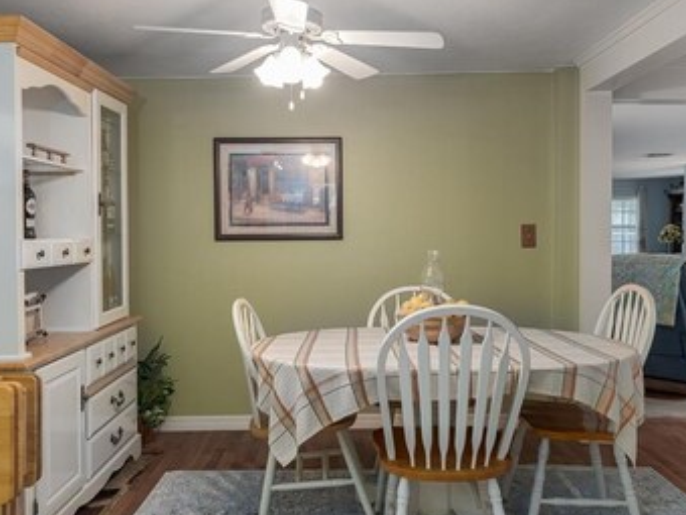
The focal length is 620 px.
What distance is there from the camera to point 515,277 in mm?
3779

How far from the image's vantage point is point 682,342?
4400mm

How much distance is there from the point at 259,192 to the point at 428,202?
103 centimetres

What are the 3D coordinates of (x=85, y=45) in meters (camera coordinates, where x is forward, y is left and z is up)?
(3.24, 1.33, 1.10)

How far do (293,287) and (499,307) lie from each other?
1265 millimetres

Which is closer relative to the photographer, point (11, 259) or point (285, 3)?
point (285, 3)

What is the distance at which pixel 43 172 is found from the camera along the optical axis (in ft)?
9.46

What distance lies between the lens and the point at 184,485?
2.96m

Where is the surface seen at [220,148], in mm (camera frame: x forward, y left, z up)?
(3745, 731, 658)

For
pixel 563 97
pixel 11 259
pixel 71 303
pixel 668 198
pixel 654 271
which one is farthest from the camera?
pixel 668 198

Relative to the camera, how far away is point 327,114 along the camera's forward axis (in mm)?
3733

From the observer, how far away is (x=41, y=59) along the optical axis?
2438 mm

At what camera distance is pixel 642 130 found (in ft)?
20.3

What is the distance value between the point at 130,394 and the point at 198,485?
2.02 feet

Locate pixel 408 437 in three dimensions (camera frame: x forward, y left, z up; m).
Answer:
(1.96, -0.21, -0.56)

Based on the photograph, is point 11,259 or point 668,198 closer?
point 11,259

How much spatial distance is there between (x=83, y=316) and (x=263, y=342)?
953 mm

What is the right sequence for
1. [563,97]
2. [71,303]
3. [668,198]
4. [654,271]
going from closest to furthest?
[71,303], [563,97], [654,271], [668,198]

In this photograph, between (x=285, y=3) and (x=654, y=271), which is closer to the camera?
(x=285, y=3)

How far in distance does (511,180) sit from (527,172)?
11 centimetres

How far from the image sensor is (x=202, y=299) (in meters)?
3.79

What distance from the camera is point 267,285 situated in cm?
378

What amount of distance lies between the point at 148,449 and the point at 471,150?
2544 mm
